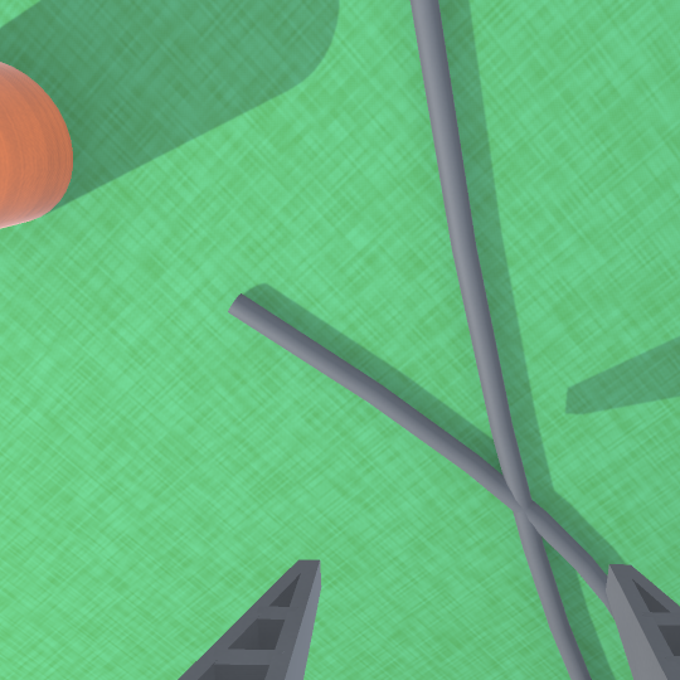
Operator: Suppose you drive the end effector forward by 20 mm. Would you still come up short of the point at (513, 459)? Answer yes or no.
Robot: yes
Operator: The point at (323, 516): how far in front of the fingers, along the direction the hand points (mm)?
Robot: roughly 49 mm
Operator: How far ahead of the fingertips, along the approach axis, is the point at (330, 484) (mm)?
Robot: roughly 49 mm
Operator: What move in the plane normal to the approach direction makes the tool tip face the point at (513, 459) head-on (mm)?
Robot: right: 16 mm, up: 7 mm
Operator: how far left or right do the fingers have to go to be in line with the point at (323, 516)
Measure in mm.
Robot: left: 41 mm
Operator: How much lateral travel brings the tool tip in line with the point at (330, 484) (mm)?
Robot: left: 38 mm
